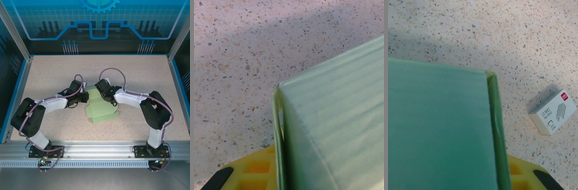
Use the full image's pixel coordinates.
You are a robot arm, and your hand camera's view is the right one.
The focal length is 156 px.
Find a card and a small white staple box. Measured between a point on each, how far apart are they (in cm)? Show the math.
Card: pixel (417, 126), depth ≈ 5.5 cm
Small white staple box: pixel (552, 111), depth ≈ 17.5 cm
Offset across the image ≈ 11.3 cm
Depth offset = 17.5 − 5.5 = 12.0 cm
Distance = √(offset across the image² + depth offset²) = √(11.3² + 12.0²) = 16.5 cm
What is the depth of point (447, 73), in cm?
6.6
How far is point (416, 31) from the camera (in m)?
0.164
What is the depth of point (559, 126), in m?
0.175
